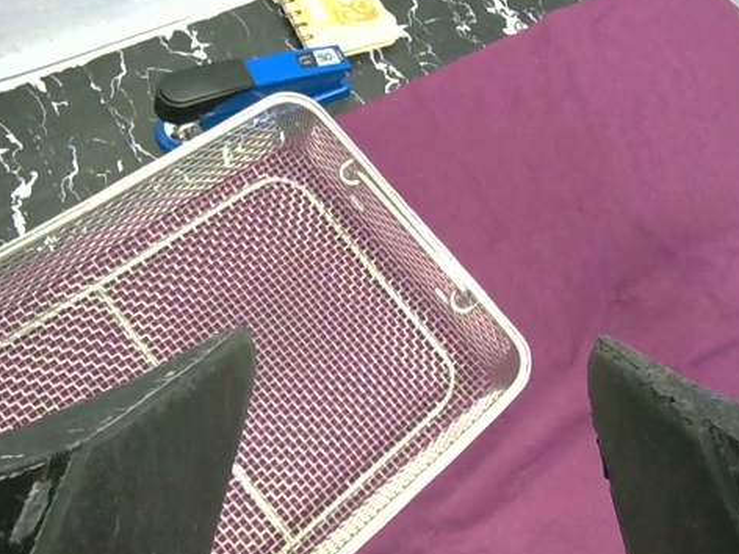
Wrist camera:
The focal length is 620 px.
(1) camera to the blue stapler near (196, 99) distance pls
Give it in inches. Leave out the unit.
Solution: 15.8
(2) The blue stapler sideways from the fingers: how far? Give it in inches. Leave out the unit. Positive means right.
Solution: -5.9
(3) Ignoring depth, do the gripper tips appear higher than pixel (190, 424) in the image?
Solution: yes
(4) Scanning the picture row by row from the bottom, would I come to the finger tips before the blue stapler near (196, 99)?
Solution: yes
